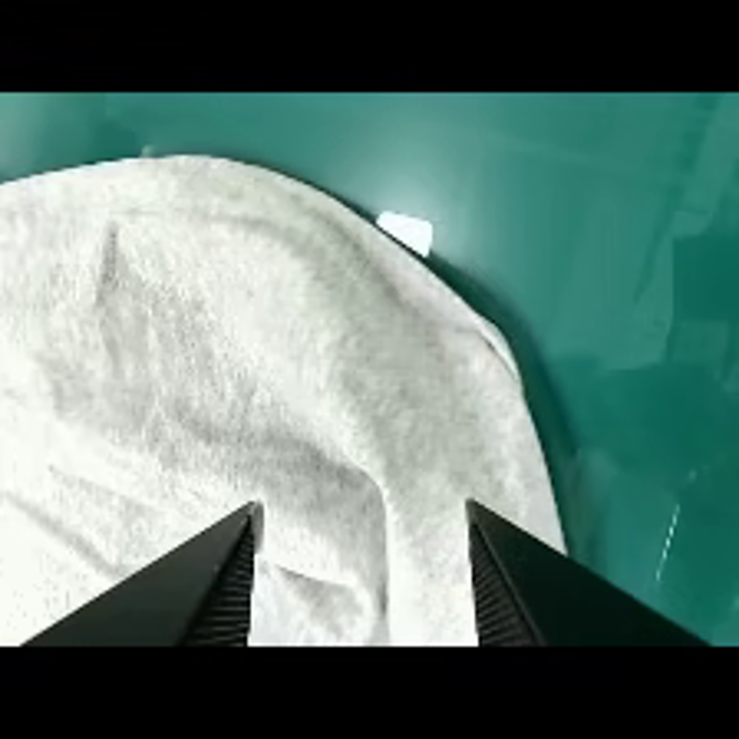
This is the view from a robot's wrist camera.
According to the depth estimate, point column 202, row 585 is 126 mm from the camera.
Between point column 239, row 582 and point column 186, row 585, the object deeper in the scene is point column 239, row 582.
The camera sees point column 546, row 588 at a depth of 120 mm.
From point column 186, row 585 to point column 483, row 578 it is 60 mm.
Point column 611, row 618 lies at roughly 109 mm from the camera.
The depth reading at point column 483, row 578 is 150 mm.
